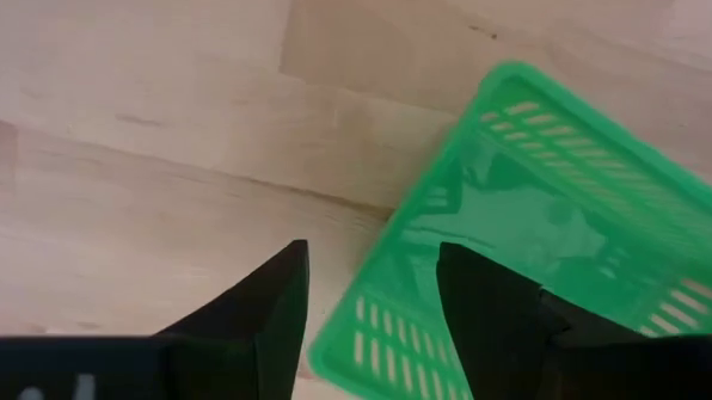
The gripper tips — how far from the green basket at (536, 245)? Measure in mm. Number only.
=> 100
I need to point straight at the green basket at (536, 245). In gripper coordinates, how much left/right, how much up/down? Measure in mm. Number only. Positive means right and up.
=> [76, -29]
